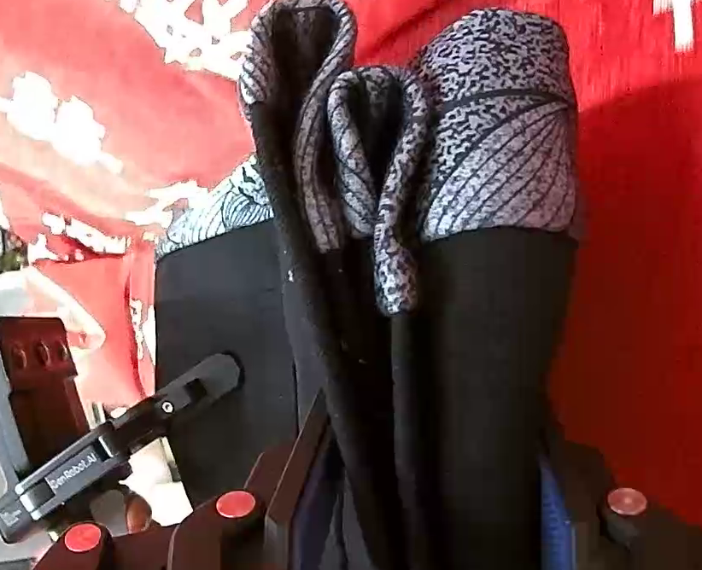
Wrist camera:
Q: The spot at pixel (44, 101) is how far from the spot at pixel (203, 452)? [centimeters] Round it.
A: ~45 centimetres
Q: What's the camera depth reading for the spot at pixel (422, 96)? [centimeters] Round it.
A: ~10 centimetres
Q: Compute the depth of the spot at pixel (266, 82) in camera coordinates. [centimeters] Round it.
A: ~10 centimetres
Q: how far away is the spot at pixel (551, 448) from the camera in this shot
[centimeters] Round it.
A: ~9 centimetres
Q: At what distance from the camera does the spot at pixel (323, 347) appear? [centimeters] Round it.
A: ~10 centimetres
